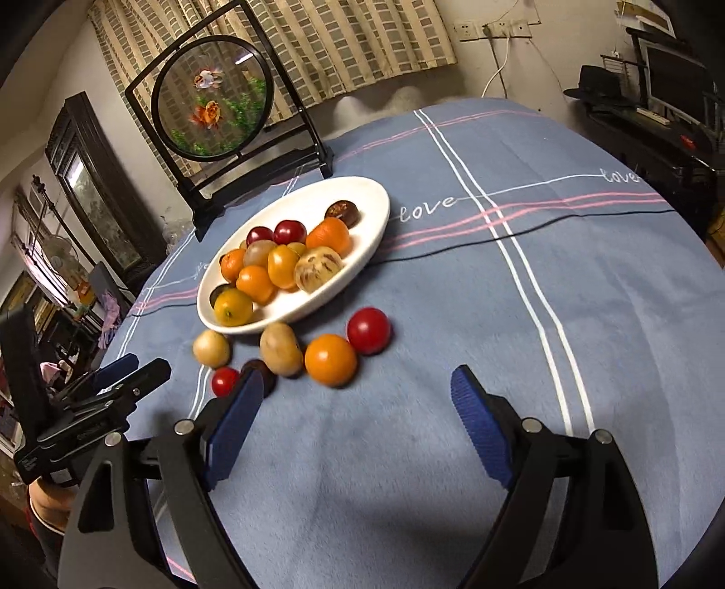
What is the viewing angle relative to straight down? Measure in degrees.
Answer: 47 degrees
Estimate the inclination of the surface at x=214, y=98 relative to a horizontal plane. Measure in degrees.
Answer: 90 degrees
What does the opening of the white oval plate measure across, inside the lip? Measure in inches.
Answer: 9.7 inches
